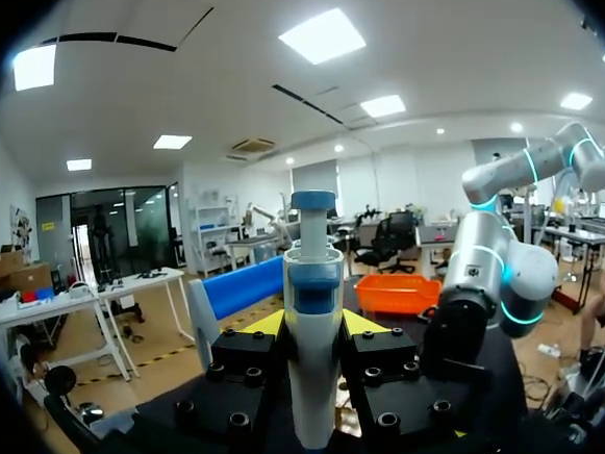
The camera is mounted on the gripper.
What's the depth to the point at (423, 232) in metres? Number only. 2.23
If I drew a straight line from the point at (360, 238) to the point at (348, 164), how long would it be in metres? Number only. 2.41
From where the camera sits, does the point at (385, 74) lie nearer than the point at (364, 231)? True or false? True
